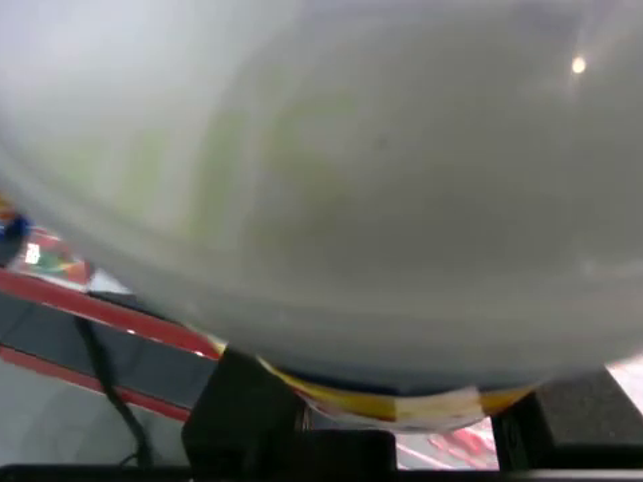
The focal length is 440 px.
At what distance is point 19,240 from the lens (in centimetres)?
74.8

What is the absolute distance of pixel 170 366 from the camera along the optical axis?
103.4cm

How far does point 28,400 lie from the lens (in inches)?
42.26

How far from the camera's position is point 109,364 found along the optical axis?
103.5 cm

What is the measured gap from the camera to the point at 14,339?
3.492 ft

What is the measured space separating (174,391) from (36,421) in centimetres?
33.3

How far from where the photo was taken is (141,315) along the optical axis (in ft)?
2.262

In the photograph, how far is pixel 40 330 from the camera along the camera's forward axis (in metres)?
1.075

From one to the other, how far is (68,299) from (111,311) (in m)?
0.073

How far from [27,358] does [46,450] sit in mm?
210

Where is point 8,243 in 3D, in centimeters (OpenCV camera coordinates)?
(-50.0, 0.3, 74.5)

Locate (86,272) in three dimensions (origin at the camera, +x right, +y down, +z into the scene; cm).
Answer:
(-35.4, 4.8, 69.5)

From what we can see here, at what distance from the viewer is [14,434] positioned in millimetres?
1044

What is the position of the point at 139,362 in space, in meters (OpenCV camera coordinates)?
(-0.411, 0.278, 1.038)

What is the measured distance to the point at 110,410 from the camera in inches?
41.69
